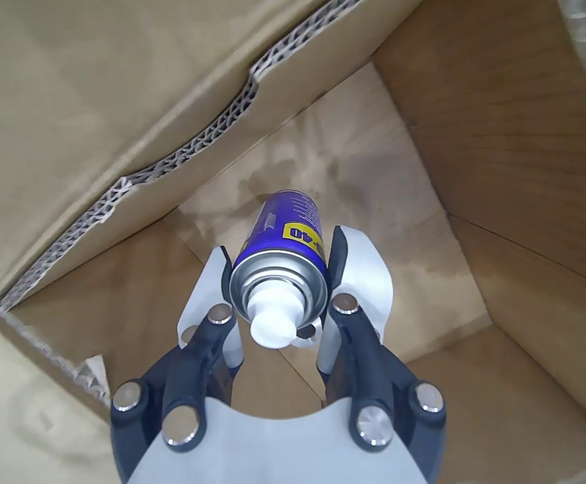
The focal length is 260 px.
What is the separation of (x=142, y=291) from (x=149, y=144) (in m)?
0.13

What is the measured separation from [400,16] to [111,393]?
0.738 ft

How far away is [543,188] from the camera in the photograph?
4.32 inches

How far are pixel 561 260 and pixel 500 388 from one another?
0.557 feet

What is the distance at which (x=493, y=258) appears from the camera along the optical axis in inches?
7.63

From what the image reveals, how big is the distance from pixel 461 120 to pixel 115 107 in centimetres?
15.5

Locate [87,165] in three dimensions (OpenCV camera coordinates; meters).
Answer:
(-0.061, -0.022, 0.074)

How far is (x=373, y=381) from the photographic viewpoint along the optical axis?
65mm

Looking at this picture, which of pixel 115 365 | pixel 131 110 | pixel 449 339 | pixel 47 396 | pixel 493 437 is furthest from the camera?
pixel 449 339

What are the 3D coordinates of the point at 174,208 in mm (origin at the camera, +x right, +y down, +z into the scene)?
(-110, -27, 239)

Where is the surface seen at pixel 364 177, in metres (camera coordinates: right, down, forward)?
(0.061, -0.052, 0.225)

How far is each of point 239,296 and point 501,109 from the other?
0.14 meters

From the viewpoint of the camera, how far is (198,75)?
2.56 inches

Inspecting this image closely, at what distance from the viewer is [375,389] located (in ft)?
0.21

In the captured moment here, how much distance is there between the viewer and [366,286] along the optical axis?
98 millimetres

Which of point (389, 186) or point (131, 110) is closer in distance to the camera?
point (131, 110)

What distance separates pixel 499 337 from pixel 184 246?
33.0 centimetres

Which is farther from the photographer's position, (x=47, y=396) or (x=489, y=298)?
(x=489, y=298)

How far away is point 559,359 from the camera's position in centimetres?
18.1

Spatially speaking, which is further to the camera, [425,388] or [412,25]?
[412,25]

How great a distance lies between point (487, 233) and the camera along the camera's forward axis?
0.592ft

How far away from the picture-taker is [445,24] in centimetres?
10.3

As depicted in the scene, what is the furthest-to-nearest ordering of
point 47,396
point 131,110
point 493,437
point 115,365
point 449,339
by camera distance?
1. point 449,339
2. point 493,437
3. point 115,365
4. point 47,396
5. point 131,110
